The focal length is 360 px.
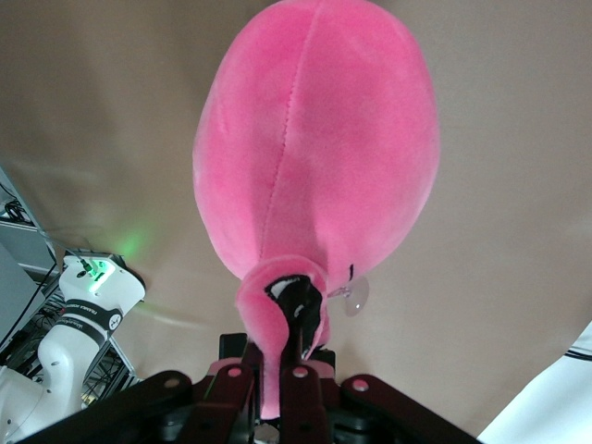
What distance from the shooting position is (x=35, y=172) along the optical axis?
0.732 m

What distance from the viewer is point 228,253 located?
182 millimetres

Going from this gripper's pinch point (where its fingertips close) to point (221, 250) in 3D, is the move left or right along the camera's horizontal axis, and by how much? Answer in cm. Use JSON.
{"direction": "left", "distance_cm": 3.0}

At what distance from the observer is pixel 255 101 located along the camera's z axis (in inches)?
6.45

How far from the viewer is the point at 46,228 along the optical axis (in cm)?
86.8

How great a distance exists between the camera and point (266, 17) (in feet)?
0.559

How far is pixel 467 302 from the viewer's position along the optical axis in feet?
2.210

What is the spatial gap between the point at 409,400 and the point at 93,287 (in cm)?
91.3

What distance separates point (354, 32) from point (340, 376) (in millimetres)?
992

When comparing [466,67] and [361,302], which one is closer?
[466,67]

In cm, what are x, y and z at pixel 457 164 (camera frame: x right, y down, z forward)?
(21.9, -8.5, 49.2)

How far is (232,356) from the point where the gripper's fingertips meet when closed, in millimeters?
74

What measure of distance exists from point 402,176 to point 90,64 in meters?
0.540

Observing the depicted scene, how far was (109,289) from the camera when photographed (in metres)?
0.853

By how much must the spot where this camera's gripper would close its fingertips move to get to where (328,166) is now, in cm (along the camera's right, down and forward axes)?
(2.4, -9.0, 0.2)

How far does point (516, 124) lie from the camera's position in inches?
17.20

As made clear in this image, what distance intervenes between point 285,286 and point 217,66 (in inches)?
16.47

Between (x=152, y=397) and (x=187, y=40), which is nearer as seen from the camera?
(x=152, y=397)

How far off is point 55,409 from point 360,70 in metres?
0.851

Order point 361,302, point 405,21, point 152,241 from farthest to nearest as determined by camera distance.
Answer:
1. point 152,241
2. point 361,302
3. point 405,21

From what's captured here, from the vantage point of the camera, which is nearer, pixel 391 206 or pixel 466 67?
pixel 391 206

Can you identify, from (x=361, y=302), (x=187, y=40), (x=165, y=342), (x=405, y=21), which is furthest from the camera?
(x=165, y=342)

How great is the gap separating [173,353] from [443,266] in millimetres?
966

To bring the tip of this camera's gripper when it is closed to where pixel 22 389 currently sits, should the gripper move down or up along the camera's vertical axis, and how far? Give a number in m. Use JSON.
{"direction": "down", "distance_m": 0.238}

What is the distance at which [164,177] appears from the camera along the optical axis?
648 millimetres

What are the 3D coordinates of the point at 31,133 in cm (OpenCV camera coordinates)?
(-49.4, -17.1, 65.8)

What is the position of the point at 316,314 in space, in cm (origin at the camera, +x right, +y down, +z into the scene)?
(0.8, 3.8, 15.6)
